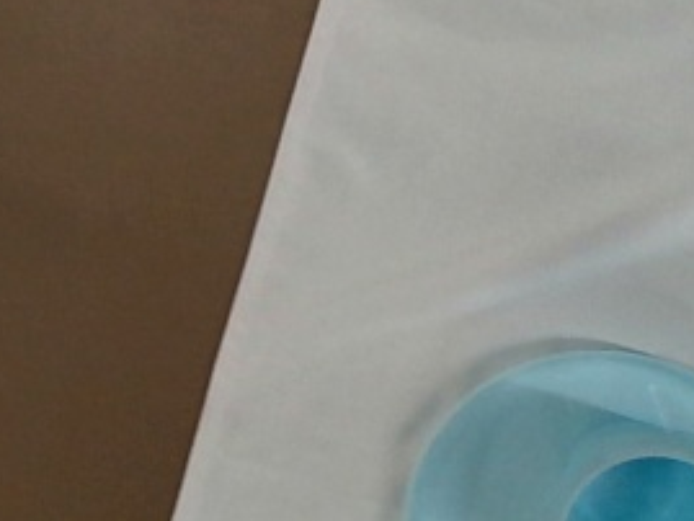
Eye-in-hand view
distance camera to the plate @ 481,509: 0.492 meters
